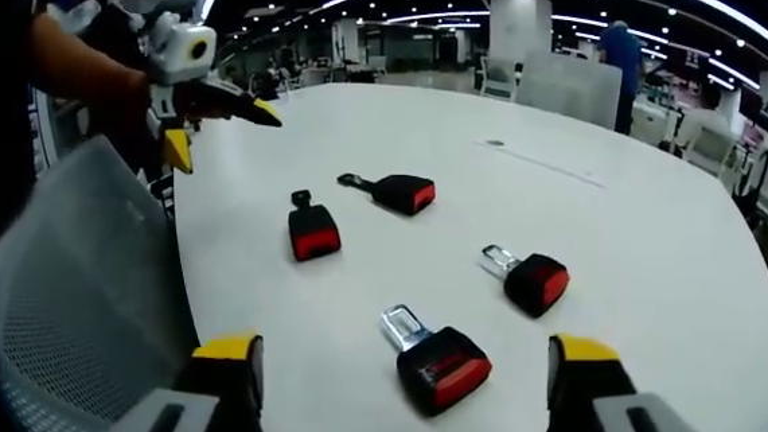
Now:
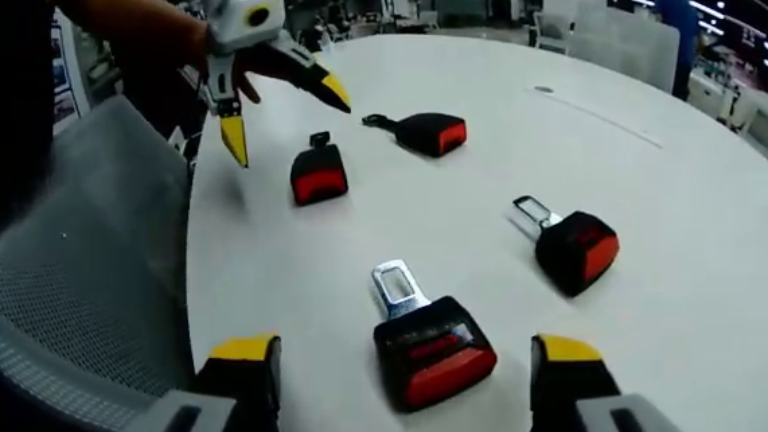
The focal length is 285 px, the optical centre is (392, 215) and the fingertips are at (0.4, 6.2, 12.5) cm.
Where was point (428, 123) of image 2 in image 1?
[402, 184]
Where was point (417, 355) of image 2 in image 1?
[436, 369]
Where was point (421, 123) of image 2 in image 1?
[396, 184]
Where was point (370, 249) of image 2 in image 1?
[369, 297]
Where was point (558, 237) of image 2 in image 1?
[521, 275]
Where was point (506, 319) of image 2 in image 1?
[490, 339]
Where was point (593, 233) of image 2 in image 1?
[548, 270]
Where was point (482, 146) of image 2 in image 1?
[448, 202]
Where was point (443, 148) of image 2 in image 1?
[416, 207]
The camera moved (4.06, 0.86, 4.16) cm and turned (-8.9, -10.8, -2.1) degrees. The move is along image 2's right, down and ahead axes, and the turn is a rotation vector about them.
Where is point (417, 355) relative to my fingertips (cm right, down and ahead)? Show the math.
Match in image 1: (436, 369)
Lens distortion: significant, but it mostly cancels in the depth
With the camera's turn undone = (436, 369) rotated by (8.9, 10.8, 2.1) degrees = (483, 324)
Shift in x = 483 - 417 = 66 px
Pixels from centre = 483 - 392 = 91 px
Depth = (focal length · move right - pixels from centre · move ahead) / shift = (285 · 4.06 - 91 · 4.16) / 66 = (1157.1 - 378.56) / 66 = 778.54 / 66 = 11.8 cm
Right of the camera ≈ 1.1 cm
Down from the camera ≈ 6.4 cm
Offset = (right, down, depth) - fingertips = (1.1, 6.4, 11.8) - (0.4, 6.2, 12.5) = (0.7, 0.2, -0.7) cm
Would the fingertips close on that exact spot? yes
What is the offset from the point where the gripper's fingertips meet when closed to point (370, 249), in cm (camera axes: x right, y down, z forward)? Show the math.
Match in image 1: (369, 297)
Lens distortion: small
With the camera's turn undone = (369, 297) rotated by (8.9, 10.8, 2.1) degrees = (421, 251)
Shift in x = 421 - 370 = 51 px
Pixels from centre = 421 - 392 = 29 px
Depth = (focal length · move right - pixels from centre · move ahead) / shift = (285 · 4.06 - 29 · 4.16) / 51 = (1157.1 - 120.64) / 51 = 1036.46 / 51 = 20.3 cm
Right of the camera = (x - centre x) · depth / focal length = (370 - 392) · 20.3 / 285 = -1.6 cm
Down from the camera = (y - centre y) · depth / focal length = (249 - 215) · 20.3 / 285 = 2.4 cm
Offset = (right, down, depth) - fingertips = (-1.6, 2.4, 20.3) - (0.4, 6.2, 12.5) = (-2.0, -3.8, 7.8) cm
Would the fingertips close on that exact spot? no
